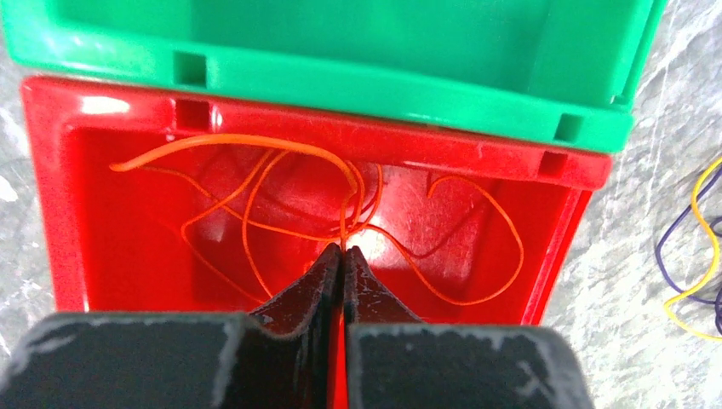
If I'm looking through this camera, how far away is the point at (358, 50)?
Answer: The camera is 0.151 metres from the point at (358, 50).
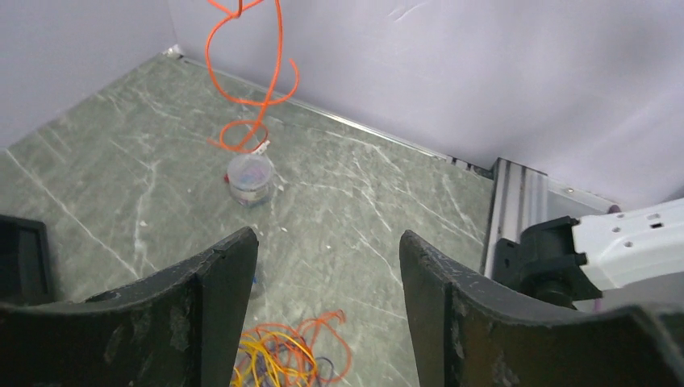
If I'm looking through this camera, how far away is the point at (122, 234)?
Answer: The camera is 0.453 metres from the point at (122, 234).
